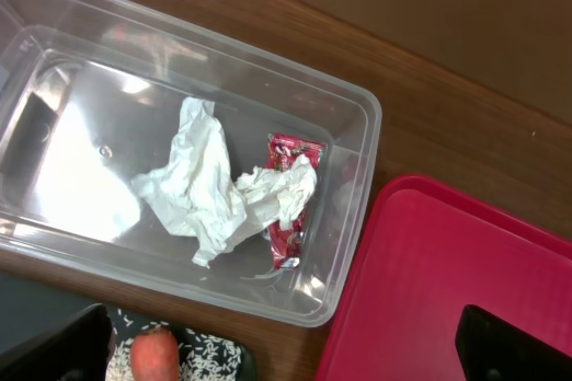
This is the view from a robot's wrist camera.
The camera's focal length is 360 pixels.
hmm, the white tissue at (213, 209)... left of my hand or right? left
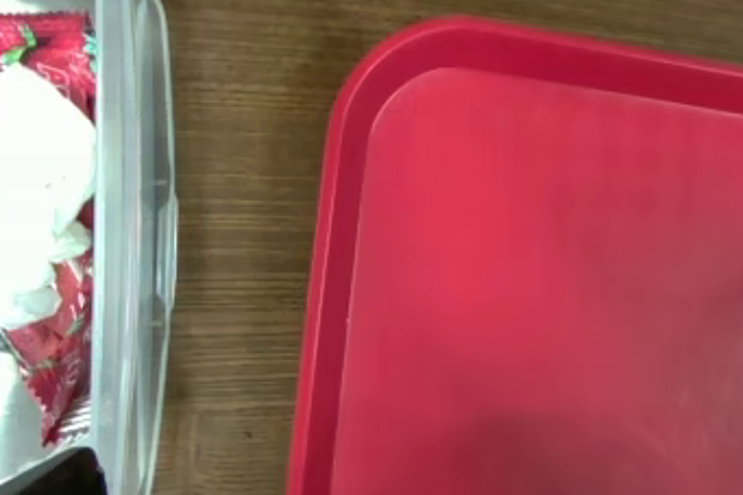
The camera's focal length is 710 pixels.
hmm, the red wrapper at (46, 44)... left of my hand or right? left
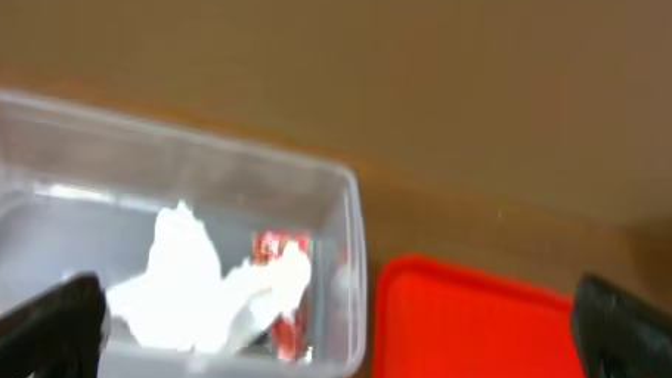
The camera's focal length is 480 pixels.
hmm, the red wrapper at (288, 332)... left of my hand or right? left
